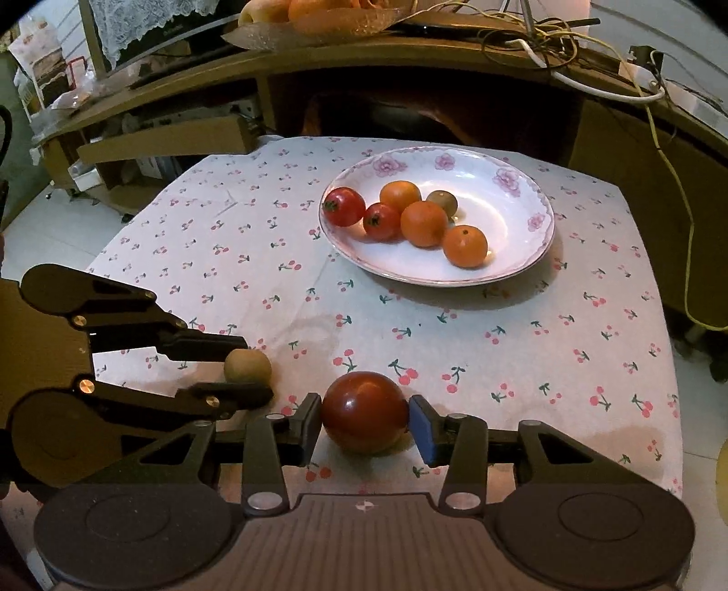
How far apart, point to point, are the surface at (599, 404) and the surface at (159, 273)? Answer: 0.366 metres
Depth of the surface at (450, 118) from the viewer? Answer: 0.362 metres
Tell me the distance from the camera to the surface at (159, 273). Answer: 0.275 metres
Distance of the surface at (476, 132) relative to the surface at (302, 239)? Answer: 0.282 metres
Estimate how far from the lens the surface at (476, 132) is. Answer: 0.374 metres
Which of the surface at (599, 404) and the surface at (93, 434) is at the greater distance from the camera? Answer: The surface at (599, 404)
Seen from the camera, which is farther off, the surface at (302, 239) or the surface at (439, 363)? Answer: The surface at (302, 239)
